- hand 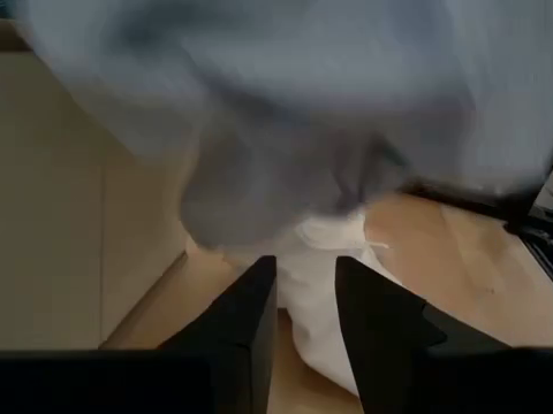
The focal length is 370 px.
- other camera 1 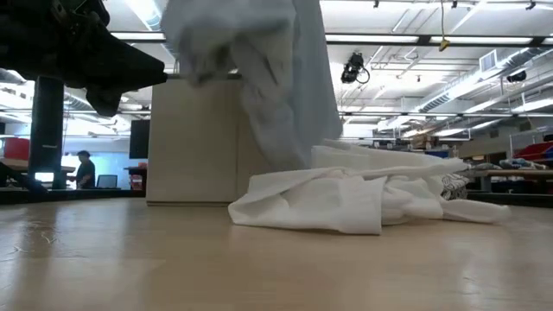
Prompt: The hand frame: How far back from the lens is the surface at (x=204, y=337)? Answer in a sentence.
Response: The surface at (x=204, y=337) has a depth from the camera of 2.4 inches.

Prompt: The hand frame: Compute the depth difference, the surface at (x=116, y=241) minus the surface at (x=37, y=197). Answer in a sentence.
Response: The extra depth of the surface at (x=116, y=241) over the surface at (x=37, y=197) is 3.0 inches.

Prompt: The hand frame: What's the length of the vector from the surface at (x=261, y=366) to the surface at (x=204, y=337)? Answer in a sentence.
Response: The surface at (x=261, y=366) and the surface at (x=204, y=337) sit about 0.6 inches from each other.

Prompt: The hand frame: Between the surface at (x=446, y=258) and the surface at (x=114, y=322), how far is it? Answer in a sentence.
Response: distance from the surface at (x=114, y=322) to the surface at (x=446, y=258) is roughly 16.1 inches

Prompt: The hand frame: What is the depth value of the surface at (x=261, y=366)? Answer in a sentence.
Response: Looking through the camera, the surface at (x=261, y=366) is about 2.7 inches away.

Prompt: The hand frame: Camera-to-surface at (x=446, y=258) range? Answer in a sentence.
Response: In camera coordinates, the surface at (x=446, y=258) has a depth of 19.4 inches.

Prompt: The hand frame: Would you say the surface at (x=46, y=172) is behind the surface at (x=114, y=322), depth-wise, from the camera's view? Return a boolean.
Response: False

